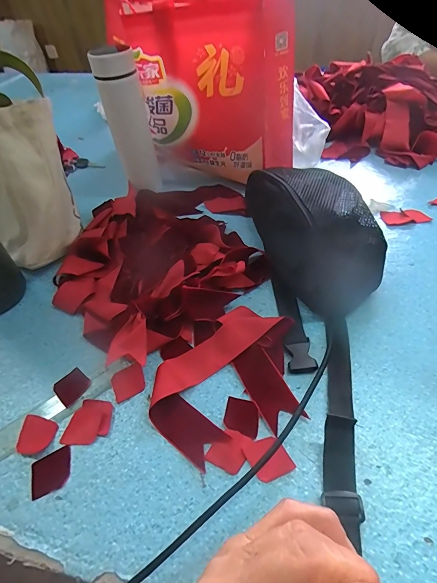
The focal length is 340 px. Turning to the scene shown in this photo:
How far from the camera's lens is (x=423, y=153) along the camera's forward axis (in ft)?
2.026

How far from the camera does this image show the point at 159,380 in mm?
352

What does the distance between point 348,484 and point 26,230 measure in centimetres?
49.3

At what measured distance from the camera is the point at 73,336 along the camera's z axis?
0.411 m

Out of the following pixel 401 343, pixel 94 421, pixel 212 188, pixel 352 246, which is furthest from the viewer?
pixel 212 188

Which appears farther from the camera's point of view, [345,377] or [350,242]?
[350,242]

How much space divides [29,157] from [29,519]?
1.298 ft

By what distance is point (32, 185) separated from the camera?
17.94 inches

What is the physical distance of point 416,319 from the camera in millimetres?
396

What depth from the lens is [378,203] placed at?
54.6cm

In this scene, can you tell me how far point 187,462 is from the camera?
30.7 cm

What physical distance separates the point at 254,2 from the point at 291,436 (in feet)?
1.648

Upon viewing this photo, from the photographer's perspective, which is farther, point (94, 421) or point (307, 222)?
point (307, 222)

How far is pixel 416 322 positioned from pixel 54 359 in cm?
42.1

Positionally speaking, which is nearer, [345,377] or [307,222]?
[345,377]

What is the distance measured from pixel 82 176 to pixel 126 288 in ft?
1.323

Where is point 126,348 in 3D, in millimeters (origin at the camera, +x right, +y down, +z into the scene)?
(-97, 59, 358)

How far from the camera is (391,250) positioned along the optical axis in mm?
472

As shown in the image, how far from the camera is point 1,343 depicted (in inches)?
16.33

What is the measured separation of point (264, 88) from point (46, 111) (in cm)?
30.4

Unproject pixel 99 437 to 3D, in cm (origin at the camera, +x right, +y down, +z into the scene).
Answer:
(-11.4, 14.0, 32.6)

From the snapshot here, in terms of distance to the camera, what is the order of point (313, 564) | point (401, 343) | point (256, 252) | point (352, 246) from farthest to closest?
point (256, 252) > point (352, 246) > point (401, 343) > point (313, 564)

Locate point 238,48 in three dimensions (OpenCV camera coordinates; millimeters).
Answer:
(27, -326, 457)
